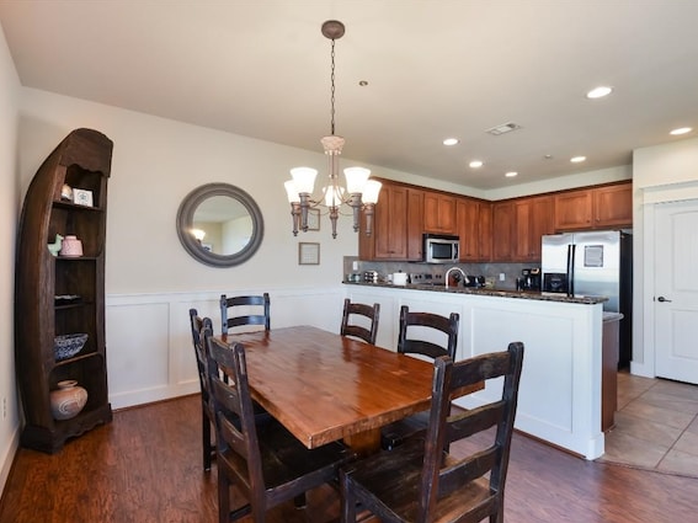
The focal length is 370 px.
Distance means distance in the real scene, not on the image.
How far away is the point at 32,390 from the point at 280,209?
2569mm

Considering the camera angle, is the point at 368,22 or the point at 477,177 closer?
the point at 368,22

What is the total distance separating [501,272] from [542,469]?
14.9ft

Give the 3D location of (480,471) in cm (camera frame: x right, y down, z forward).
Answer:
(46, 73, 128)

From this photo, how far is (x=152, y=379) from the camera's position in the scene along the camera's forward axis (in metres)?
3.38

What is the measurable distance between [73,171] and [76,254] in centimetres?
71

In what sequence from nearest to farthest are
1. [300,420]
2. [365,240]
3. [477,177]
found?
1. [300,420]
2. [365,240]
3. [477,177]

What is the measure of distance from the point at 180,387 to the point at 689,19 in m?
4.53

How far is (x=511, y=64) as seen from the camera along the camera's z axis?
96.2 inches

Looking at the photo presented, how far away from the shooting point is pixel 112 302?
10.4 feet

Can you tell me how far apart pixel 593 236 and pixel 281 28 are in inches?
173

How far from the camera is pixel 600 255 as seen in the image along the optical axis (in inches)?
179

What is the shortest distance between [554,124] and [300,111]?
2.38 metres

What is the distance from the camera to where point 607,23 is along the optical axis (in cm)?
202

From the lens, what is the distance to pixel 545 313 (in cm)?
265

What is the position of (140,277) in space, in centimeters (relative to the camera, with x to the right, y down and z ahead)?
(-186, 14, 333)

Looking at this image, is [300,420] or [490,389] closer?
[300,420]

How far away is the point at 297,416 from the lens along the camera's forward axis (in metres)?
1.33

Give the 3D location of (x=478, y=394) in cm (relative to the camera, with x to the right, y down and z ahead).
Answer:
(112, 115, 318)

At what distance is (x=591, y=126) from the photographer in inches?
138

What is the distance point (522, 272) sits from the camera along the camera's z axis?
6.04 metres

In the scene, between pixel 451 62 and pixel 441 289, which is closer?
pixel 451 62

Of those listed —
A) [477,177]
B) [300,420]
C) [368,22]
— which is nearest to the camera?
[300,420]
